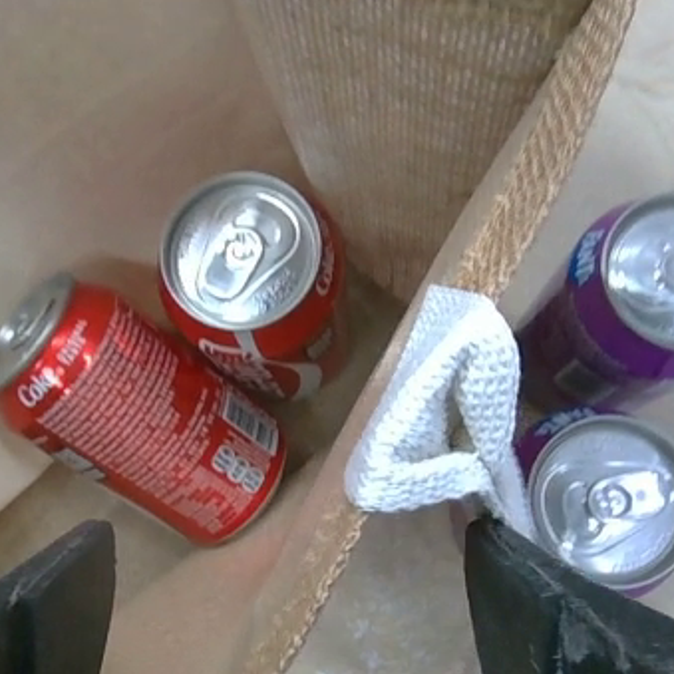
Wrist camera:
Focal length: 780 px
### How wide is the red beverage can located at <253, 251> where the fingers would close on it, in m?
0.062 metres.

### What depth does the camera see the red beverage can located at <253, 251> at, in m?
0.256 metres.

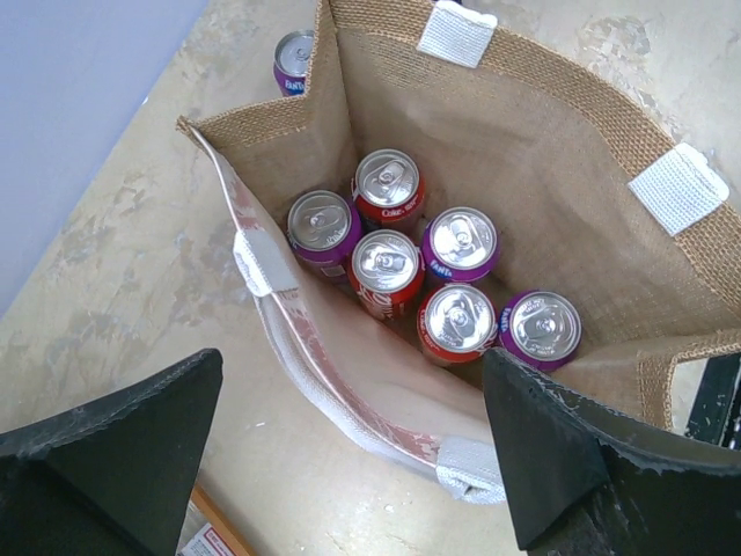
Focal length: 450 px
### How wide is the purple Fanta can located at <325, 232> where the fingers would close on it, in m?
0.059 metres.

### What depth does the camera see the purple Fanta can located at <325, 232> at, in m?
0.378 metres.

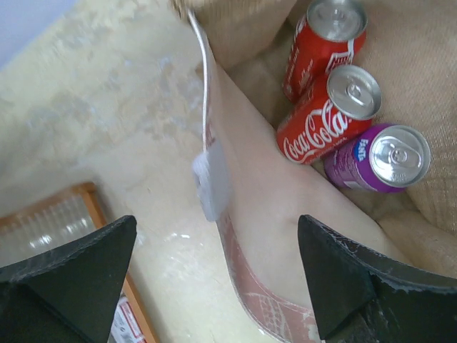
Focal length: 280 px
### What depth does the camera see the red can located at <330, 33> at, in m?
0.243 metres.

